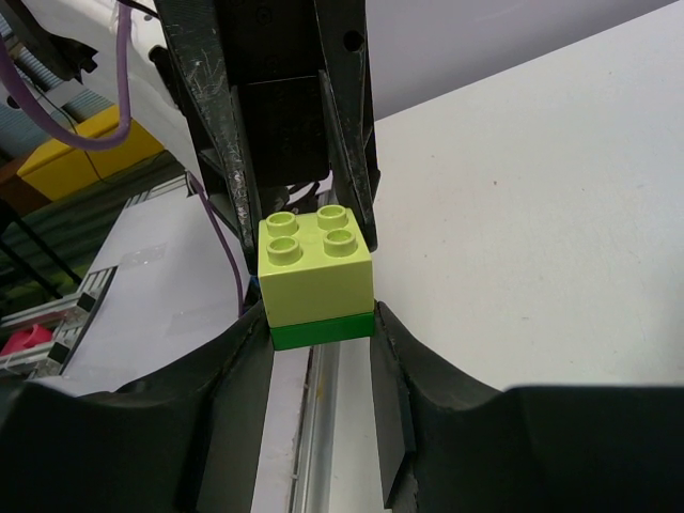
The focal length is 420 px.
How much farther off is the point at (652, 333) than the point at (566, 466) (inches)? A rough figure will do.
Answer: 12 inches
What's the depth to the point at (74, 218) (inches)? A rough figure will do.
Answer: 127 inches
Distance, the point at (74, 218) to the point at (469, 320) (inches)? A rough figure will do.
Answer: 142 inches
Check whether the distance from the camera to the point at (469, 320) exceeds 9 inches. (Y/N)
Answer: Y
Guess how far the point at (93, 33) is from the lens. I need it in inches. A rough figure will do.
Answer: 14 inches
